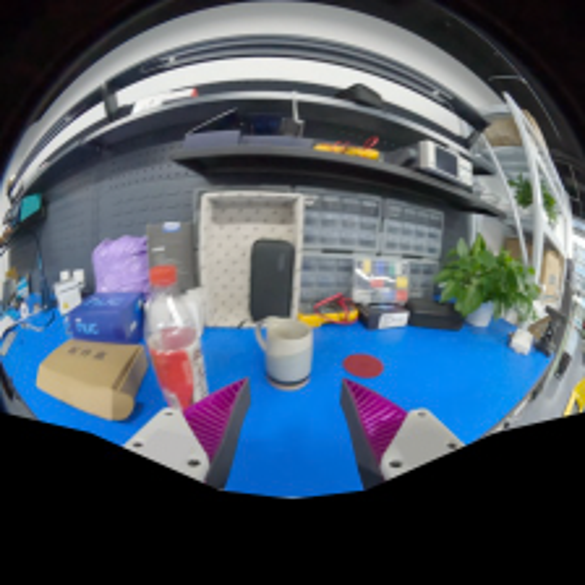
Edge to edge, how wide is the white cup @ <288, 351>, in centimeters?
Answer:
7.8 cm
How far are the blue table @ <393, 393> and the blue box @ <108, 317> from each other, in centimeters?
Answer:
61.1 cm
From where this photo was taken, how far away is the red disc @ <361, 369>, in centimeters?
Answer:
43.8 cm
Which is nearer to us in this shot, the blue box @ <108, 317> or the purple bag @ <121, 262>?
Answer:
The blue box
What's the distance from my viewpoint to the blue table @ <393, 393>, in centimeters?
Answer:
36.3 cm
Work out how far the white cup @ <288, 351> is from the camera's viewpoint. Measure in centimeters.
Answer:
35.4 cm
